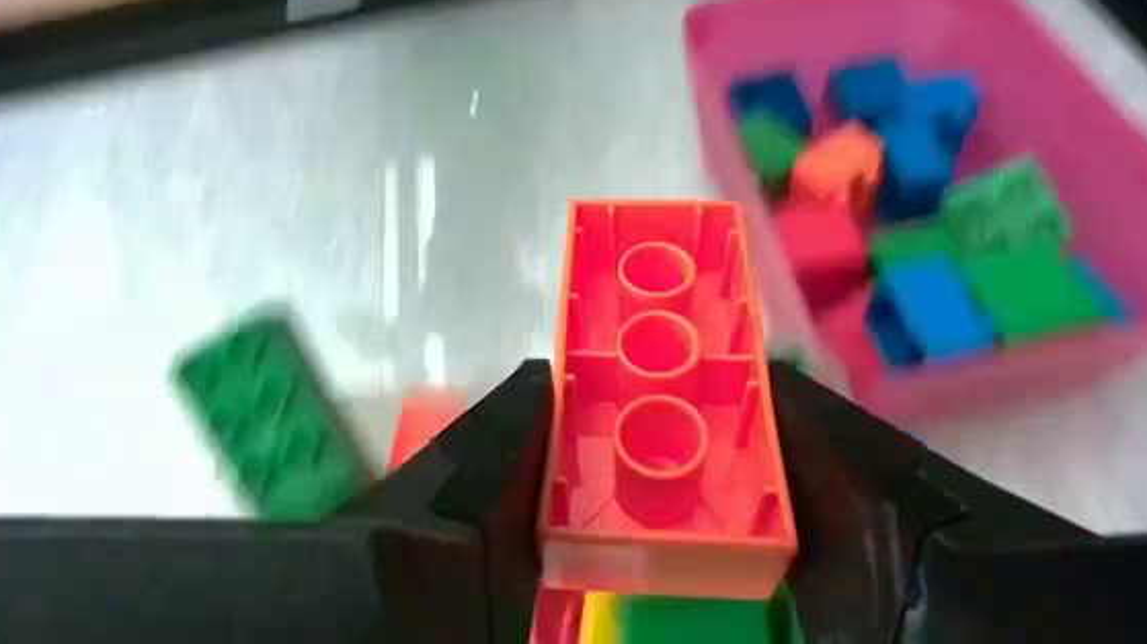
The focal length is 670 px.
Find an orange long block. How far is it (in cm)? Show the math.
Location: (663, 497)
Opposite edges: (555, 399), (770, 399)
Apparent size = 770 - 555 = 215 px
Actual size ≈ 3.0 cm
Depth = focal length × actual size / apparent size = 670 × 3.0 / 215 = 9.3 cm
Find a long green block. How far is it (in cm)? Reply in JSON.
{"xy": [259, 398], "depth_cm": 18.2}
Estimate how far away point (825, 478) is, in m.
0.074
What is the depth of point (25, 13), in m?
0.488
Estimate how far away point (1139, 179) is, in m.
0.214
